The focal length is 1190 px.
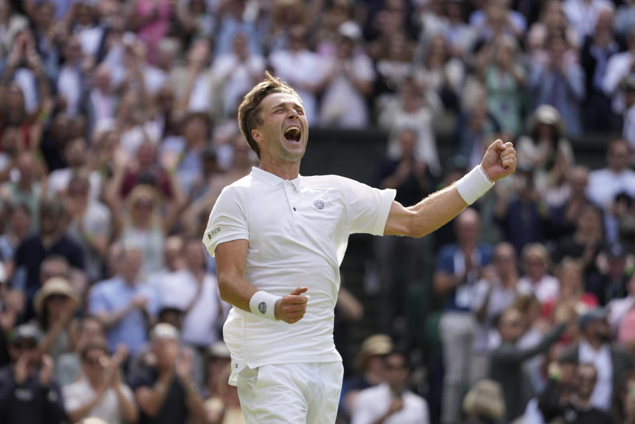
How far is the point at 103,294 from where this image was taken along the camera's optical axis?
1091 cm

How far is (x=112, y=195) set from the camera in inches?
479

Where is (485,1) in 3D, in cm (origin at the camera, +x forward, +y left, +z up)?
(1661, -234, 294)

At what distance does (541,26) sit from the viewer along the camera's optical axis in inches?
627

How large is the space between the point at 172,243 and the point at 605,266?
4.53m

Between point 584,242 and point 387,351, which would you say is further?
point 584,242

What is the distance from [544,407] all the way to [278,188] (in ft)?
17.9

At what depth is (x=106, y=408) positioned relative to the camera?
31.9ft

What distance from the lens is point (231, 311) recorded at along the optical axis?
578 cm

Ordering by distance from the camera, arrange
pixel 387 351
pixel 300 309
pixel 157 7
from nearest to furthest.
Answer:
pixel 300 309, pixel 387 351, pixel 157 7

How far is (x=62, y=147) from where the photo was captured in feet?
42.6

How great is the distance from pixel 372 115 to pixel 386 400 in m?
5.39

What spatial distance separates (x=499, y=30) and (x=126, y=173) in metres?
5.46

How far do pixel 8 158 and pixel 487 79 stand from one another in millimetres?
5913

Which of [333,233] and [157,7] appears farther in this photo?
[157,7]

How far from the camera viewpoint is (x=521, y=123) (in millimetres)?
15086

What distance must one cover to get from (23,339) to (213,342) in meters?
1.99

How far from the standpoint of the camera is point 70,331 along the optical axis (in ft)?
34.6

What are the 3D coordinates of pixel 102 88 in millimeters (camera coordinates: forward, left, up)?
(13773, 2496, 1427)

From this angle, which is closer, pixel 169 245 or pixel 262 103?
pixel 262 103

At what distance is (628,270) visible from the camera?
480 inches

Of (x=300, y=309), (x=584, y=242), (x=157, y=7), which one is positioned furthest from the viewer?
(x=157, y=7)

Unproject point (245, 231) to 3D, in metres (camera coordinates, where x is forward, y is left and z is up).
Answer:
(5.50, 0.34, -0.09)
